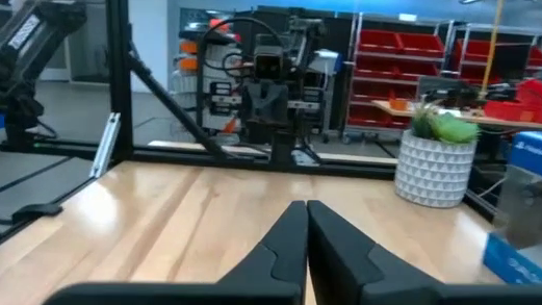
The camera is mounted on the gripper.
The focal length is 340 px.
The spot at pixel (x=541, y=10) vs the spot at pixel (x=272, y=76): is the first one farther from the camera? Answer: yes
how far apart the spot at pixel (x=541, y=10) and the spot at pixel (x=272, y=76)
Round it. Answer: 5.6 m
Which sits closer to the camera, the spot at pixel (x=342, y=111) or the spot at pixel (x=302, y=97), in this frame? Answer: the spot at pixel (x=302, y=97)
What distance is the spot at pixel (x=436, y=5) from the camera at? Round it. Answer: 4.5 m
